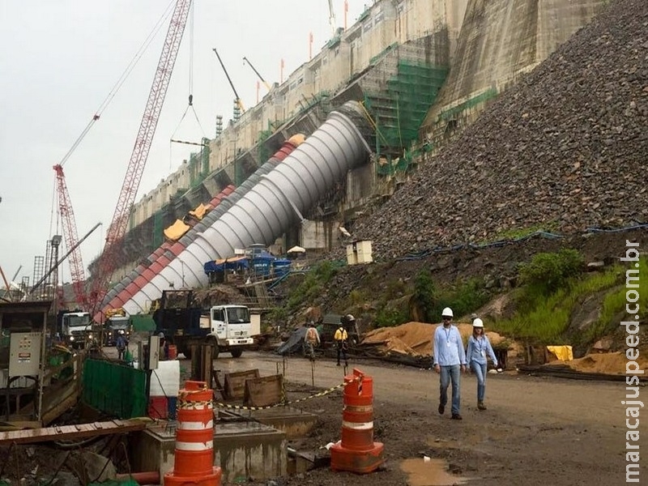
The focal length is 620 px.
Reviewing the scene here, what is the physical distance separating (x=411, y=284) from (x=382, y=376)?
30.3 ft

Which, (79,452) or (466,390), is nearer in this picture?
(79,452)

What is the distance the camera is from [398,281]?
2509 cm

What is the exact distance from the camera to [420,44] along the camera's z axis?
5159 cm

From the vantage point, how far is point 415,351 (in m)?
19.0

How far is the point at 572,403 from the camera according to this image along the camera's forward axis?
991 cm

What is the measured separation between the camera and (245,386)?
1019cm

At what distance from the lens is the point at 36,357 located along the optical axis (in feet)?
40.8

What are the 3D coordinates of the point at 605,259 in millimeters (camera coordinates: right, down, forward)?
(8208, 484, 18125)

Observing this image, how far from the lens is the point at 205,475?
5266mm

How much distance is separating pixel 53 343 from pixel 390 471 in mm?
18965

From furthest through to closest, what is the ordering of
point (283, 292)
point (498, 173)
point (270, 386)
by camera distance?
1. point (283, 292)
2. point (498, 173)
3. point (270, 386)

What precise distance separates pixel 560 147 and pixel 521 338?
42.2 ft

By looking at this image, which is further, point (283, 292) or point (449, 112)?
point (449, 112)

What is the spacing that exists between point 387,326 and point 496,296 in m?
4.23

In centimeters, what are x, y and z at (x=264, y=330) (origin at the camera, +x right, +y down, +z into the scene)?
(-289, 427, 3022)

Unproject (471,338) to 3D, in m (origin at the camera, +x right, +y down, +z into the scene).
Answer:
(2.33, 1.50, 9.79)

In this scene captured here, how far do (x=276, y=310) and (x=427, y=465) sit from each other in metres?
26.2

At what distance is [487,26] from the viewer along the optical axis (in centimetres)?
4653

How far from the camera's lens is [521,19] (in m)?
42.7

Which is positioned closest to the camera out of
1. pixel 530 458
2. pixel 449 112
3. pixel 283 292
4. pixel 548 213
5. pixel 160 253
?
pixel 530 458

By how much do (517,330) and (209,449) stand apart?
13599mm

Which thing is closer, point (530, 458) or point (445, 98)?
point (530, 458)
